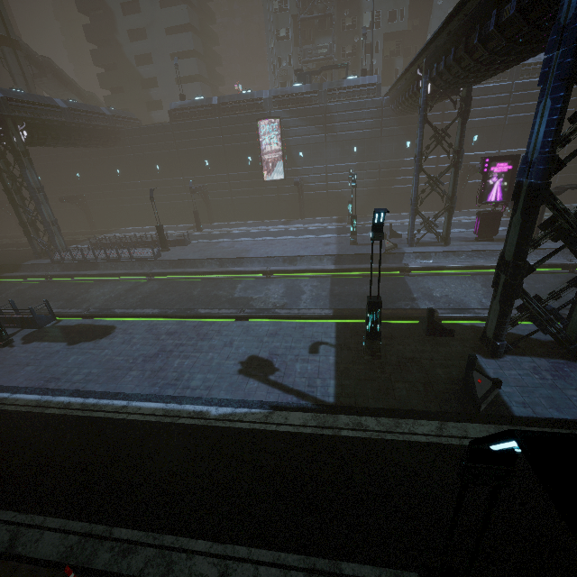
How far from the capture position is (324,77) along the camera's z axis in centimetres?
4034

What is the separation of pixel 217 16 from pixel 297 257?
75.2 meters

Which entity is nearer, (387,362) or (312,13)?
(387,362)

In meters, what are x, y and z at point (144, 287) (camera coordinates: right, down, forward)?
(-11.25, -0.11, 22.56)

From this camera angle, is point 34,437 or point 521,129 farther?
point 521,129

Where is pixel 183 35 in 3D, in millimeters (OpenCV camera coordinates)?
(-15245, -36706, 41875)

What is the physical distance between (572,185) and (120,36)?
58.9 meters

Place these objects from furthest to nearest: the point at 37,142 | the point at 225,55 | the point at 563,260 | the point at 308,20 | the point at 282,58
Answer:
the point at 225,55
the point at 282,58
the point at 308,20
the point at 37,142
the point at 563,260

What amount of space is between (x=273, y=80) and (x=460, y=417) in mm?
49354

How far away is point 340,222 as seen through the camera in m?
32.6

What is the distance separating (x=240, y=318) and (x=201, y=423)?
7.71 metres

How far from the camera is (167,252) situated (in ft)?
88.5

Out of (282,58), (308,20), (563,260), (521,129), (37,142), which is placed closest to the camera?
(563,260)

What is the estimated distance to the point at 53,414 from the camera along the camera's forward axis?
977 centimetres

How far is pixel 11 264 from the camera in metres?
28.0

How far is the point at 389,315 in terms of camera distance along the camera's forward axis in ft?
47.4

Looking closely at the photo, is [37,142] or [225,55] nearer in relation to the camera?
[37,142]

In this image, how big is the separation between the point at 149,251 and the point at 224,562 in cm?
2454

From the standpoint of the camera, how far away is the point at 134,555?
5.99 m

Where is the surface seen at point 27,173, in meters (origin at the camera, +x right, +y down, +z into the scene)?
(-22.80, -10.04, 25.20)

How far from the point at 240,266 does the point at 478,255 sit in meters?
17.9

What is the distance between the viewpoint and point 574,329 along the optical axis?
996 centimetres

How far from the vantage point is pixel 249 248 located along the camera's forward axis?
2606 centimetres
